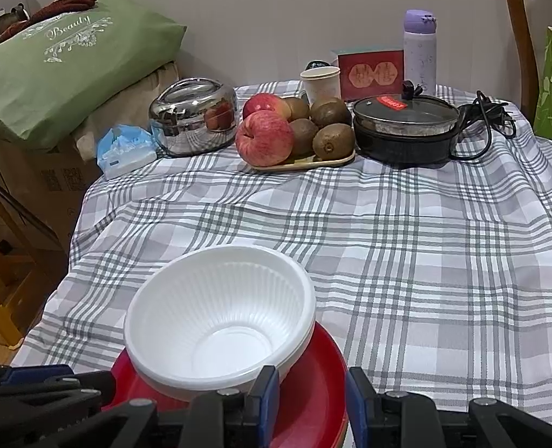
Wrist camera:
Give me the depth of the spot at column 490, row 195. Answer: 0.470 m
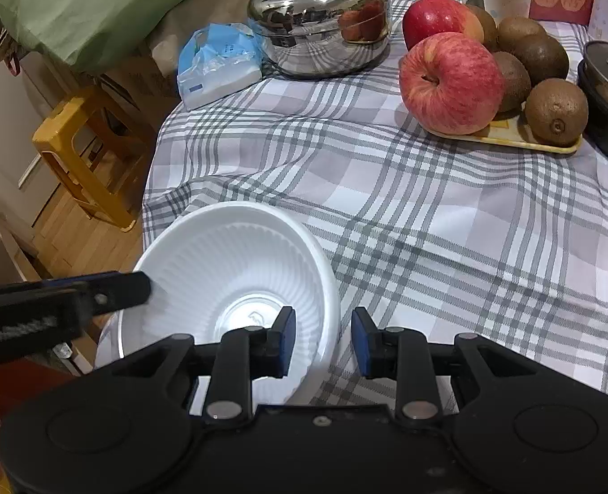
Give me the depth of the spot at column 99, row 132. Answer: 1.234 m
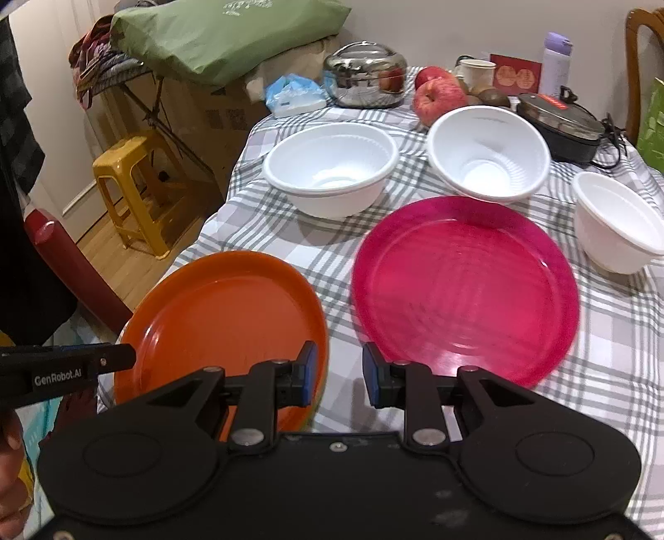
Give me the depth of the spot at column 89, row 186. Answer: 1.370 m
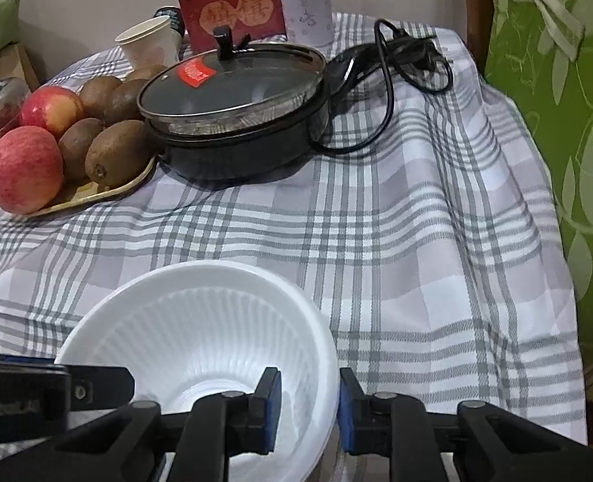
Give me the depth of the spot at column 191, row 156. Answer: 0.300 m
